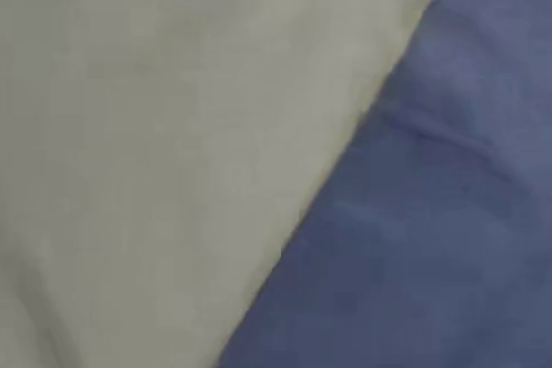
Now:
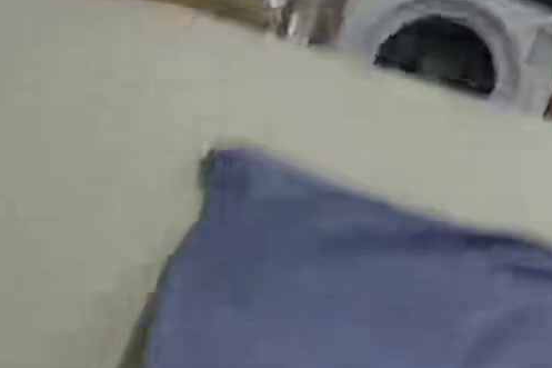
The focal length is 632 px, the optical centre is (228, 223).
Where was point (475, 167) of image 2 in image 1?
out of view
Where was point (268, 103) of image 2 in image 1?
out of view
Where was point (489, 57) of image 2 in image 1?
out of view
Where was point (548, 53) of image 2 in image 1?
out of view
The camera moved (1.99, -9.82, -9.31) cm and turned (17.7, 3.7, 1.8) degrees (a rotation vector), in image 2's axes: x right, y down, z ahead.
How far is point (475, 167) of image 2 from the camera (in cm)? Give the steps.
Match in image 1: out of view, so can't triangulate
Depth ≈ 76.1 cm
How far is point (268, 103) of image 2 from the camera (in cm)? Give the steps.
Match in image 1: out of view, so can't triangulate
Depth ≈ 73.2 cm
